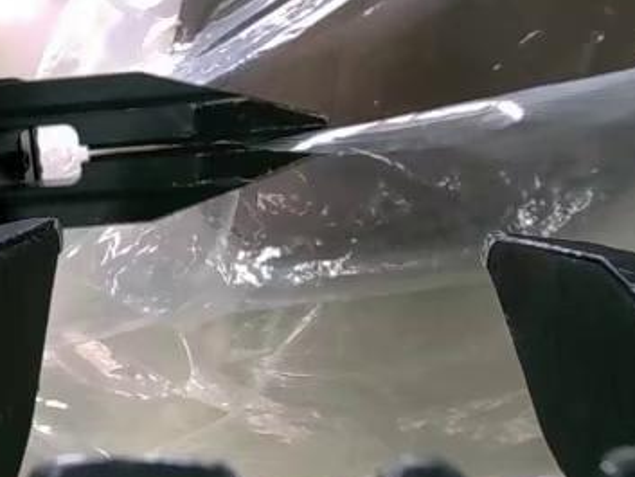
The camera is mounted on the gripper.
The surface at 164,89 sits 136 mm from the camera.
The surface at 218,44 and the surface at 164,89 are 47 mm apart.
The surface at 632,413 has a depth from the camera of 77 mm.
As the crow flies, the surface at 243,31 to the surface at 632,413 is 130 mm.
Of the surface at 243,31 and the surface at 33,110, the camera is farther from the surface at 243,31.
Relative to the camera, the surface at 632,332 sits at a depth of 76 mm.
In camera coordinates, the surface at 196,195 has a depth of 142 mm.
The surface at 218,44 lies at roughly 178 mm from the camera.
